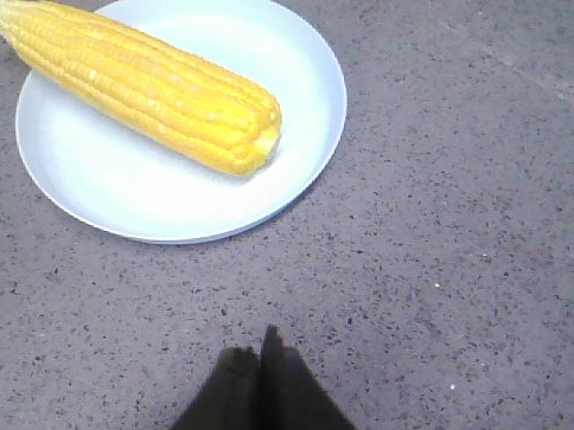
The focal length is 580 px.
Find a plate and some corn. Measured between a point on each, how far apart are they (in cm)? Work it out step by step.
Plate: at (107, 174), depth ≈ 32.5 cm
Corn: at (204, 111), depth ≈ 29.0 cm
Difference across the image ≈ 6.3 cm
Depth difference = 32.5 − 29.0 = 3.5 cm
Straight-line distance = √(difference across the image² + depth difference²) = √(6.3² + 3.5²) = 7.2 cm
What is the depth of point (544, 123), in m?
0.34
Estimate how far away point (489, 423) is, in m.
0.26
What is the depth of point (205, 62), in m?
0.30
